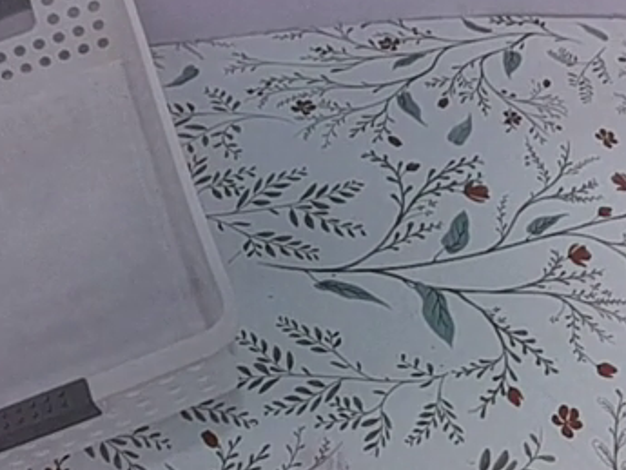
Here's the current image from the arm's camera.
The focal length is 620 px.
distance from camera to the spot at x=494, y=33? 18in.
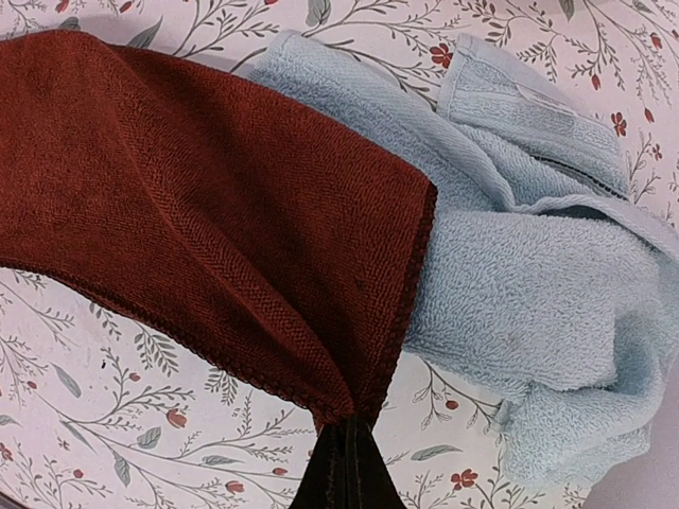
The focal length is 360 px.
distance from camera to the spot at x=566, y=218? 5in.
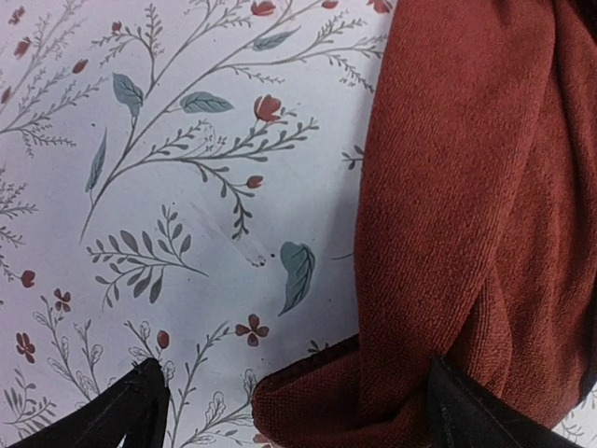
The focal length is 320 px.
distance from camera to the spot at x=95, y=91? 5in.
